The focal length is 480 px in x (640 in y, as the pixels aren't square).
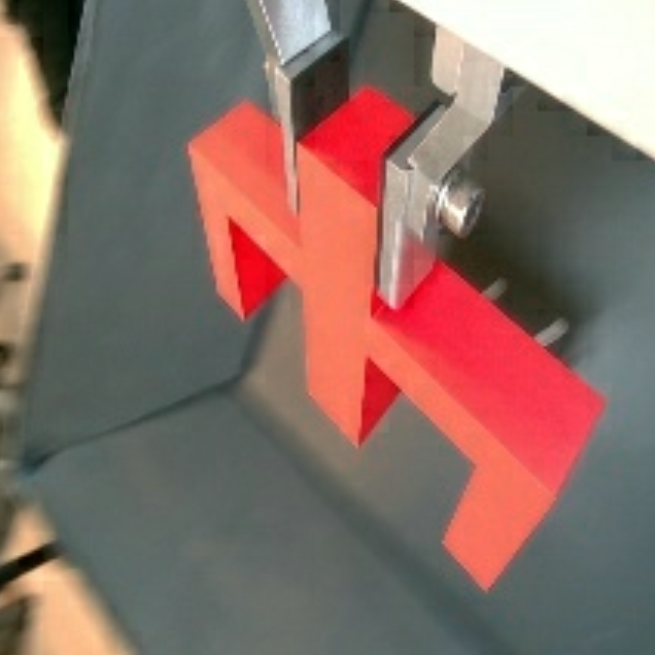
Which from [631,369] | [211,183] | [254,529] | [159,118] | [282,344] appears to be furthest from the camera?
[282,344]

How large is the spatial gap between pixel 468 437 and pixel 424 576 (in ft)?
1.158

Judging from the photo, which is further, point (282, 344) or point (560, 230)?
point (282, 344)

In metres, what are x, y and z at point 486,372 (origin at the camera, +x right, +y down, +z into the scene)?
(0.044, 0.009, 0.134)

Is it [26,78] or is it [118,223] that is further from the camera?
[26,78]

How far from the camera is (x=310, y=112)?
5.37 inches

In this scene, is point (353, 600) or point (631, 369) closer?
point (631, 369)

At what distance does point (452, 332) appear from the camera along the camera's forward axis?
0.138 metres

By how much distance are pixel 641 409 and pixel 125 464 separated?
0.475 metres

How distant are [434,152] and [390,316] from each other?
4.4 centimetres

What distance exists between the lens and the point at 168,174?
44.8 cm

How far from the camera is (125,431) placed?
0.523 m

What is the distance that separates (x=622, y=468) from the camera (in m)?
0.362

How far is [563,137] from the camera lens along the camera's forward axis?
1.206ft

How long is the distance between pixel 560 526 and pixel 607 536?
33 mm

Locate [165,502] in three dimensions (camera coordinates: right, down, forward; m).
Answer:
(-0.164, 0.133, 0.486)

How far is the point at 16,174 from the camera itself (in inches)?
96.90

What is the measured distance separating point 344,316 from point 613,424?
0.308m

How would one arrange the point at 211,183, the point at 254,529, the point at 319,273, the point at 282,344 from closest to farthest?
the point at 319,273
the point at 211,183
the point at 254,529
the point at 282,344

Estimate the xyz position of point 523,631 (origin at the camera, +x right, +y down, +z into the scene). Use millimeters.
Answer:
(168, 195, 406)

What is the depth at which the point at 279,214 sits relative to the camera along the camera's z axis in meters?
0.165

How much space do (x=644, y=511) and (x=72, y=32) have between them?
2.532 feet

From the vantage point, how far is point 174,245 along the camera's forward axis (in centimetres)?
46.9
